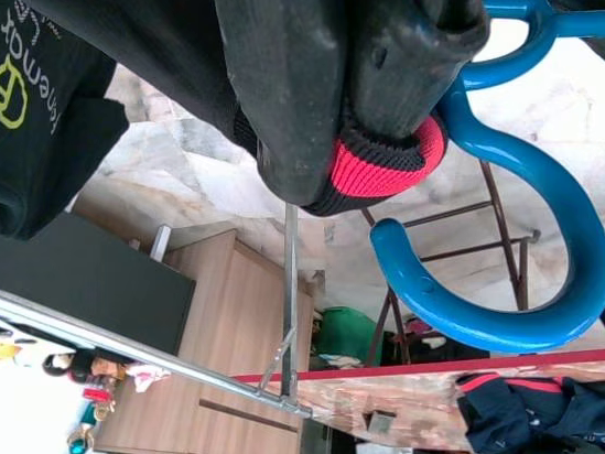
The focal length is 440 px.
the depth at the blue hook at (585, 251)?
A) 9.2 cm
B) 4.7 cm

A

Give the depth of the surface at (594, 140) relative to the camera.
A) 117.0 cm
B) 199.7 cm

A

In this photo, does the surface at (403, 291) lie less than 4.4 cm from the point the shot was taken from?
A) Yes
B) No

B

the depth at the surface at (445, 375)?
A) 191.5 cm
B) 87.5 cm
C) 18.3 cm
D) 40.0 cm

B

Depth estimate for the surface at (375, 148), please.
A) 2.9 cm
B) 7.3 cm
C) 11.6 cm
D) 4.6 cm

B

Distance of the surface at (314, 15) relative to the blue hook at (585, 251)?
A) 7.3 cm
B) 11.6 cm
C) 18.4 cm
D) 4.6 cm

A

How far away does the surface at (314, 15) sit from the point where this was shot?
A) 6.3 cm
B) 12.2 cm

A

Camera-to-surface at (72, 169) range?
A) 22.6 cm
B) 37.0 cm
C) 60.5 cm

C

